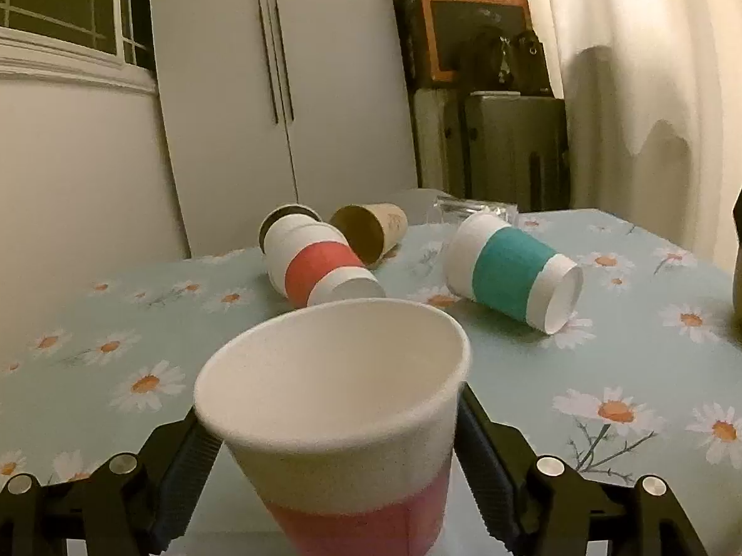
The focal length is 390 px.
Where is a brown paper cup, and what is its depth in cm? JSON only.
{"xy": [372, 229], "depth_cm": 38.7}
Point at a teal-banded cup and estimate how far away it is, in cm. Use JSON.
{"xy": [498, 266], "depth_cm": 25.1}
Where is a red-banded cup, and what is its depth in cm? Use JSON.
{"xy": [334, 404], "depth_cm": 9.4}
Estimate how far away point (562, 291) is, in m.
0.23
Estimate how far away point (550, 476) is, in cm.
6.7
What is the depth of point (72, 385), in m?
0.26
